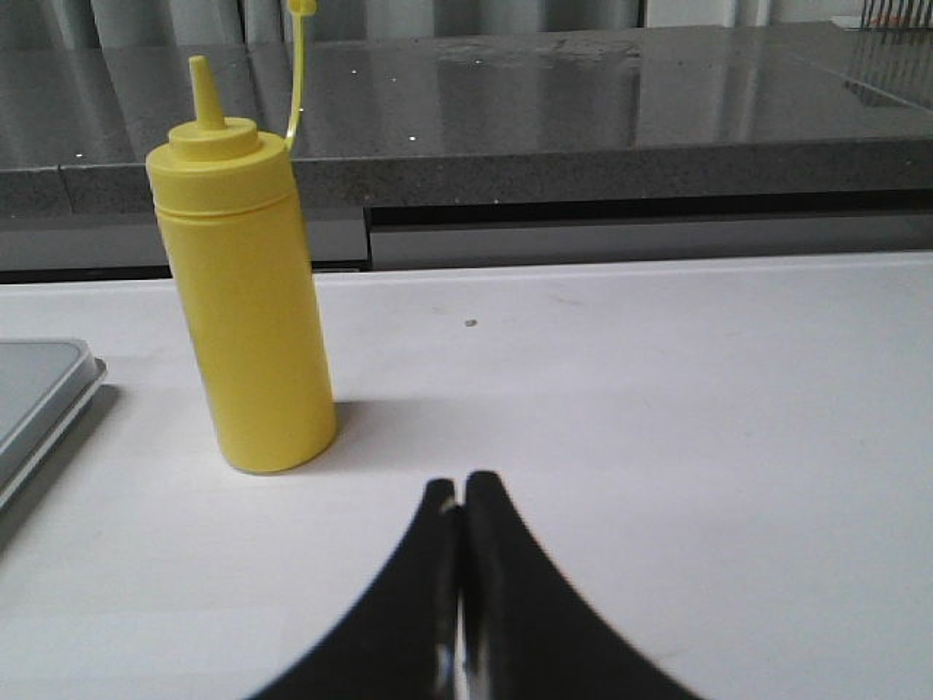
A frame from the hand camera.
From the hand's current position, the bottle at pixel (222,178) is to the left.
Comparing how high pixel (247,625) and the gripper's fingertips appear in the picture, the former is lower.
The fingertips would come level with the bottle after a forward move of 20.2 cm.
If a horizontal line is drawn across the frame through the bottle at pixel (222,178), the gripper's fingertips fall below it.
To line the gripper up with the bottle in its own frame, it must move 2.6 cm up.
